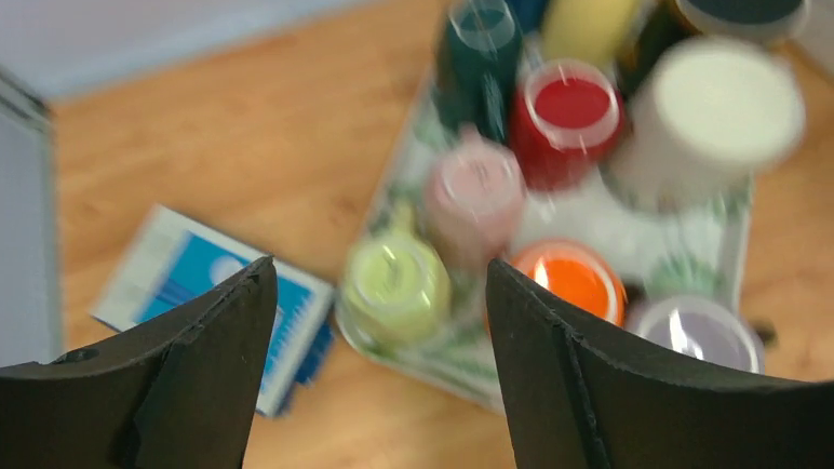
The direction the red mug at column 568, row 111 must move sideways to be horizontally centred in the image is left.
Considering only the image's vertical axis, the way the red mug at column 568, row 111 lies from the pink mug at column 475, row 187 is up.
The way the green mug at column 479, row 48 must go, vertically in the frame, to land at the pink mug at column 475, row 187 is down.
